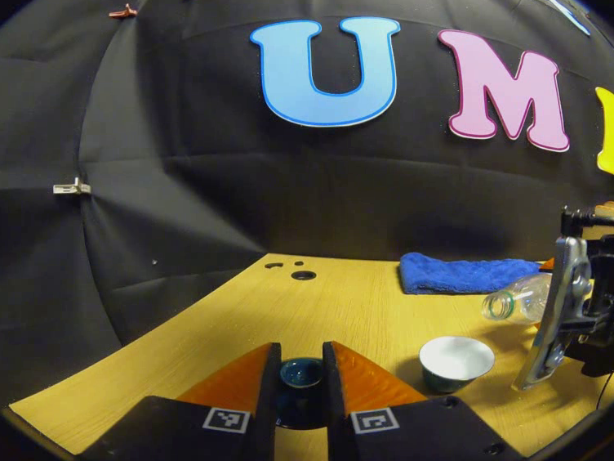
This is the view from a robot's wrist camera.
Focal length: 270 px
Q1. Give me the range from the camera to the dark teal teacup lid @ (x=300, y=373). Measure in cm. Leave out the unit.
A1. 12.0

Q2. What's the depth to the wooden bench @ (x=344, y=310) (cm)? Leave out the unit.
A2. 41.9

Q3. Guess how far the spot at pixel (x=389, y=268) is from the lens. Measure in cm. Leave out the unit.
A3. 62.8

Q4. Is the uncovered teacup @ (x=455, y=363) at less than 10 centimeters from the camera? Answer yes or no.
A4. No

